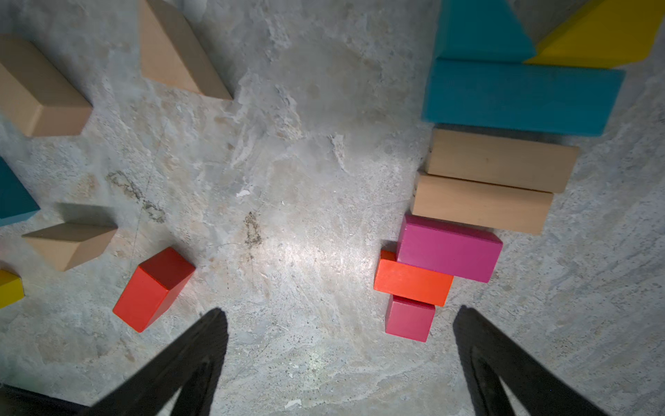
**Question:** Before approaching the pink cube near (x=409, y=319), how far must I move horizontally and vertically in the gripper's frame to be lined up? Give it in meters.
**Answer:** The sideways and vertical offset from the gripper's axis to the pink cube near (x=409, y=319) is 0.051 m to the right and 0.056 m down.

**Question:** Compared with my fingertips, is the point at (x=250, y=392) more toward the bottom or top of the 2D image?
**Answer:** The point at (x=250, y=392) is closer to the bottom edge than the fingertips.

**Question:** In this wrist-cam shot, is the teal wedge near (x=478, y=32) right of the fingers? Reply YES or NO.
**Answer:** YES

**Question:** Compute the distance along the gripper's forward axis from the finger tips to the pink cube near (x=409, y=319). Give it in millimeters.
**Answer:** About 55 mm.

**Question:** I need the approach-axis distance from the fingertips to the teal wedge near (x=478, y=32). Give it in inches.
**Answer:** That'd be 2.8 in.

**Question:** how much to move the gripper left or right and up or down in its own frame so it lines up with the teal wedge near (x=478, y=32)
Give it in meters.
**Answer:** It's 0.065 m to the right and 0.107 m up.

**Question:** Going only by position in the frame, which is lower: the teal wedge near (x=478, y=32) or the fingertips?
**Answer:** The fingertips are lower in the frame.

